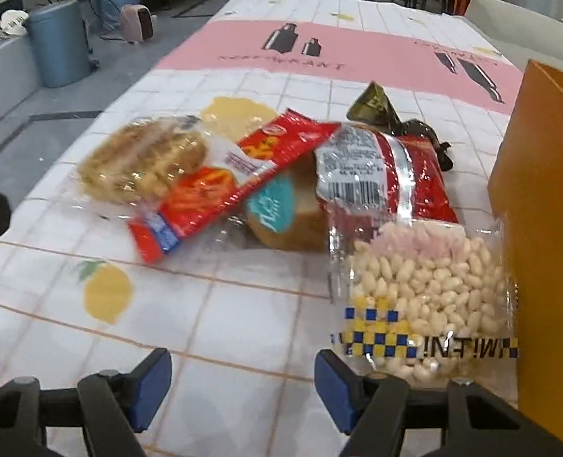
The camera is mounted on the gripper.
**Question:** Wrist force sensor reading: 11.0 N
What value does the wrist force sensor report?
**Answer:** 11.0 N

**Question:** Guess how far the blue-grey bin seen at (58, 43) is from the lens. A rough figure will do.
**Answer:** 1380 mm

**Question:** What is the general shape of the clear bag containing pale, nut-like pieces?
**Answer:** Roughly rectangular

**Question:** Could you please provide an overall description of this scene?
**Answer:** Several packaged items, including red packets and a clear bag of pale, nut-like pieces, lie on a white tablecloth with a grid pattern, fruit motifs and a pink band. Dark gripper fingers are visible along the lower edge, and a brown, box-like object stands at the right. A blue-grey container is visible on the floor in the background.

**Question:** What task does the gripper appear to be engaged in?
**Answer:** Apparently picking up packaged items

